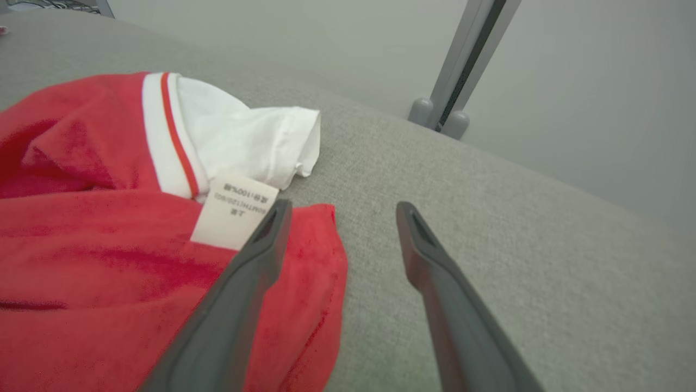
camera-nearest of the point at (x=613, y=286) and the point at (x=603, y=241) - The point at (x=613, y=286)
estimated depth of the point at (x=482, y=140) - 49.1 centimeters
true distance the point at (x=482, y=140) to the point at (x=613, y=286) - 37.9 centimeters
3D dist the point at (x=584, y=97) to the point at (x=206, y=202) - 50.8 centimeters
camera-to-point at (x=326, y=367) distance - 10.3 centimeters
real distance the point at (x=326, y=367) to the point at (x=603, y=241) - 21.1 centimeters
farther one between the point at (x=584, y=97) and the point at (x=354, y=83) - The point at (x=354, y=83)
measured depth of the point at (x=206, y=202) - 10.3 centimeters
